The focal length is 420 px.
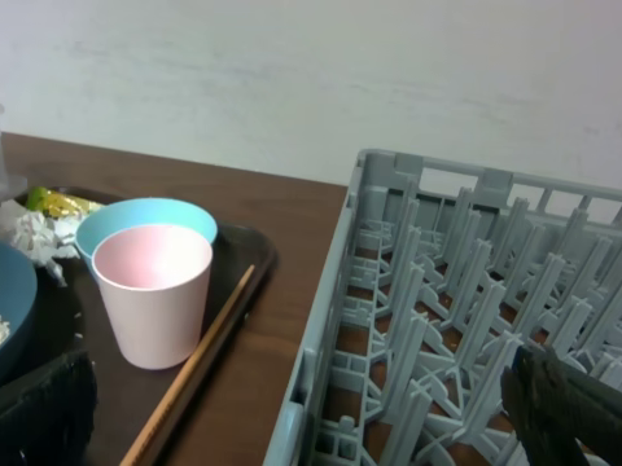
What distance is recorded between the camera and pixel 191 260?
0.938ft

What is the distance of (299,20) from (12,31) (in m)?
0.42

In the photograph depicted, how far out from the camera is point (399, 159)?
1.549 ft

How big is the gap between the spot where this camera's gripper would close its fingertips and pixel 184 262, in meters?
0.21

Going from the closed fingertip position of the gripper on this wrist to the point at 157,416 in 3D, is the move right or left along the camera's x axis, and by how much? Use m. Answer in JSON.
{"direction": "left", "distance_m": 0.090}

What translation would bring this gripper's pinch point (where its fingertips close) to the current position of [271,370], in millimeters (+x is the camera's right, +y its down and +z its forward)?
(-25, 66, 210)

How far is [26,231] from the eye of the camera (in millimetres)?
362

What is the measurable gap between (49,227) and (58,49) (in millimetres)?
347

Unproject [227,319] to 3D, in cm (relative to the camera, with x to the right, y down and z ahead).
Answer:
(-6.7, 6.9, 33.6)

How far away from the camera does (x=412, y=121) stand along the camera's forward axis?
56.8 centimetres

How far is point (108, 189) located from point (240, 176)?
17.9 cm

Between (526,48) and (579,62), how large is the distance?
6.5cm

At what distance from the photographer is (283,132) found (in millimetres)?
599

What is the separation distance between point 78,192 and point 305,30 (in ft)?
1.13

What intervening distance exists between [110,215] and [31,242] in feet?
0.23

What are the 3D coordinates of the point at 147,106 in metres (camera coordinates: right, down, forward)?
(-0.242, -0.187, 0.608)

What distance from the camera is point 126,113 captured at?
617mm

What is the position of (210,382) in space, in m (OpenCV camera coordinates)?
(-0.070, 0.104, 0.290)

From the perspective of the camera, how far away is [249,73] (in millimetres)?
566

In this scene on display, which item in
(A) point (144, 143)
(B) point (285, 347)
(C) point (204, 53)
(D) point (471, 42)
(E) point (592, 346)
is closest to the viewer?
(B) point (285, 347)

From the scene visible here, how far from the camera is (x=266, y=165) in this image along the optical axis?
626 mm

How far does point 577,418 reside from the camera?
7.0 centimetres

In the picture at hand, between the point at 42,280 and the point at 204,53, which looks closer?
the point at 42,280

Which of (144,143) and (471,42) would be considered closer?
(471,42)

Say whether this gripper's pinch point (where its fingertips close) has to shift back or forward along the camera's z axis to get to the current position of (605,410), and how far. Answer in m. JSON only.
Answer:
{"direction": "back", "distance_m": 0.028}

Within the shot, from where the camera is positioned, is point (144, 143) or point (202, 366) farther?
point (144, 143)

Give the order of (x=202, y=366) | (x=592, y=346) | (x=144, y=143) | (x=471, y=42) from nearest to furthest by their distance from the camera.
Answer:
1. (x=202, y=366)
2. (x=592, y=346)
3. (x=471, y=42)
4. (x=144, y=143)
